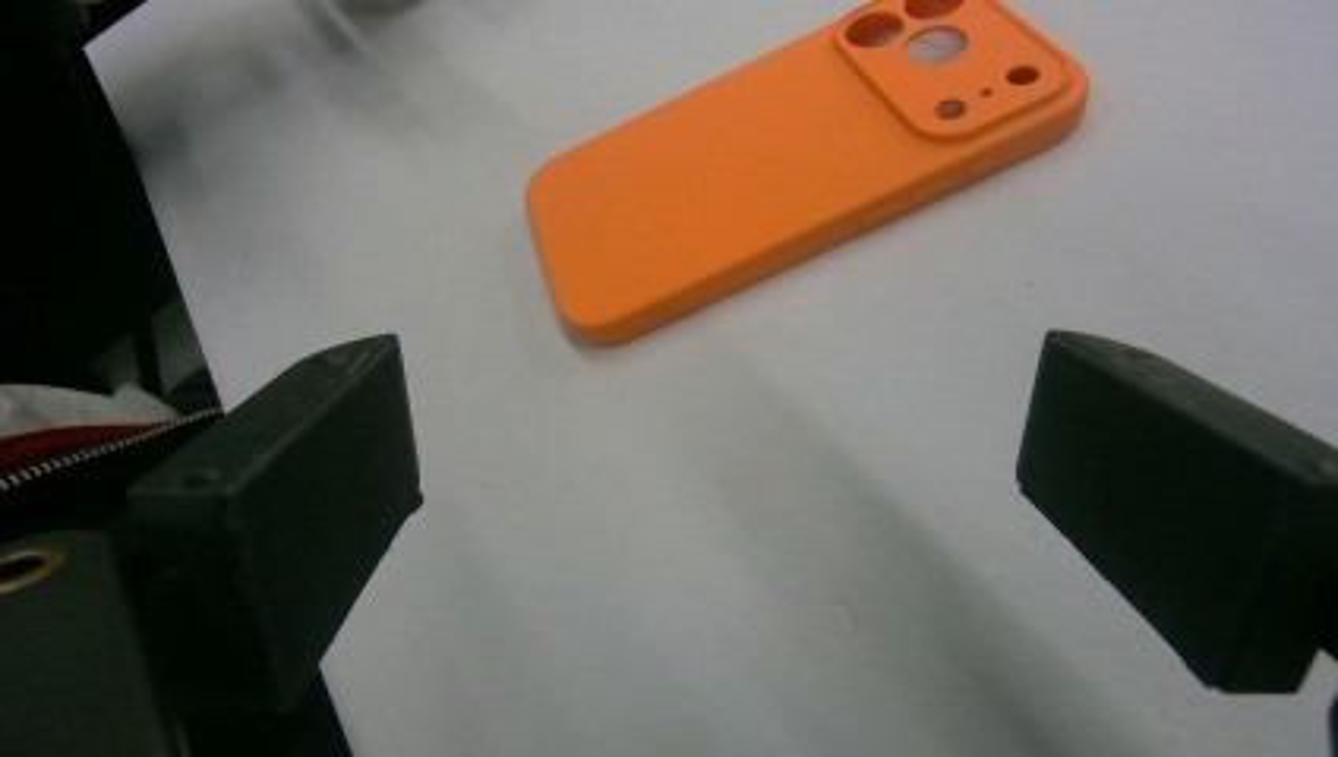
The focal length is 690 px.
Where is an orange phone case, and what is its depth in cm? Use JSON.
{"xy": [837, 134], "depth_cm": 18.9}
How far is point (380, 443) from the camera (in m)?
0.086
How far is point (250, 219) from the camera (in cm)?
28.0
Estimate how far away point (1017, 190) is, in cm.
17.6
